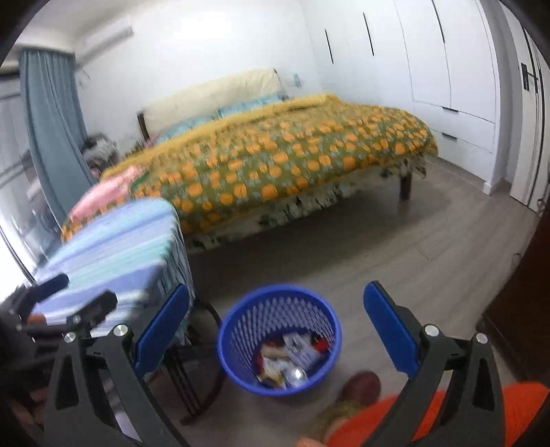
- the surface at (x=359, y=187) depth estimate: 85.5 cm
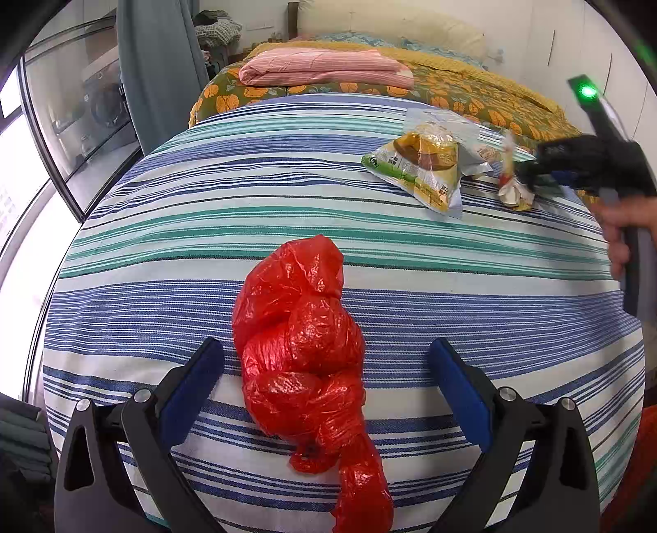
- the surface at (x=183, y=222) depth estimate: 16.4 cm
